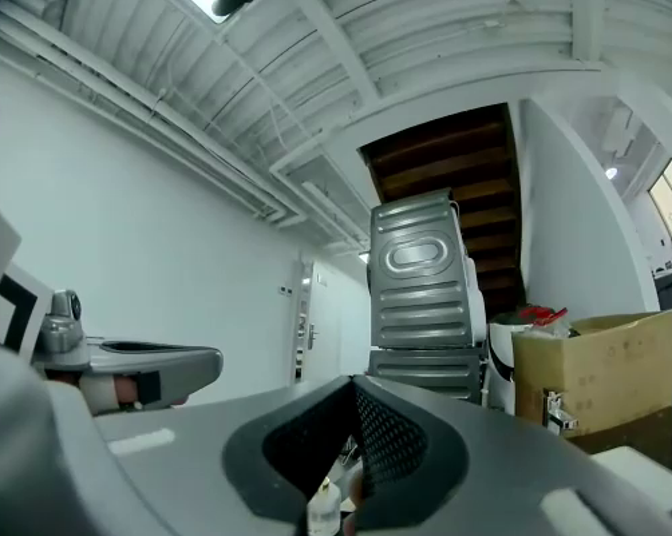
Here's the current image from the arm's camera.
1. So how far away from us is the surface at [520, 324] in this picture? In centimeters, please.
About 97 centimeters.
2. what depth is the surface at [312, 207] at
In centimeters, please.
About 212 centimeters.
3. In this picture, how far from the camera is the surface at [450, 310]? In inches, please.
About 31 inches.
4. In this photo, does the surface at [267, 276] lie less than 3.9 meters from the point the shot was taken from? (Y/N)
Y.
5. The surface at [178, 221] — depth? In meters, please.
About 1.52 meters.
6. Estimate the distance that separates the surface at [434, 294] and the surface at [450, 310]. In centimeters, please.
About 10 centimeters.
